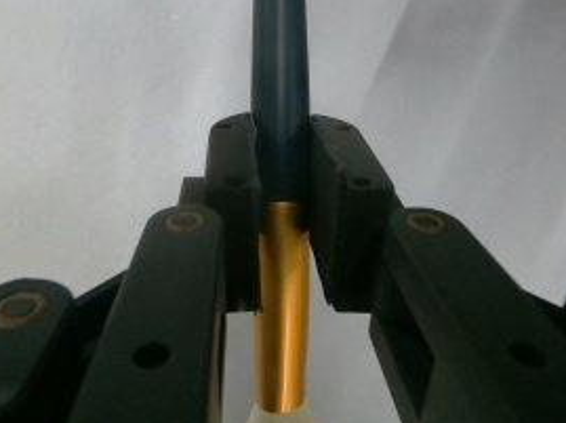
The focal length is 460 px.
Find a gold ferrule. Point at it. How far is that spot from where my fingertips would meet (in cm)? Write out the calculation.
Where the fingertips would meet: at (274, 178), depth: about 10.8 cm
Gold ferrule: at (280, 320), depth: about 11.0 cm
Ahead = object depth - fingertip depth = 11.0 - 10.8 = 0.2 cm
Right of the fingertips: about 0.2 cm
Down from the fingertips: about 3.4 cm
Straight-line distance = sqrt(ahead^2 + right^2 + down^2) = sqrt(0.2^2 + 0.2^2 + 3.4^2) = 3.4 cm
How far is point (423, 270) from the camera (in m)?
0.070
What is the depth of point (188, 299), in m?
0.063
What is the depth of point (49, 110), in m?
0.162
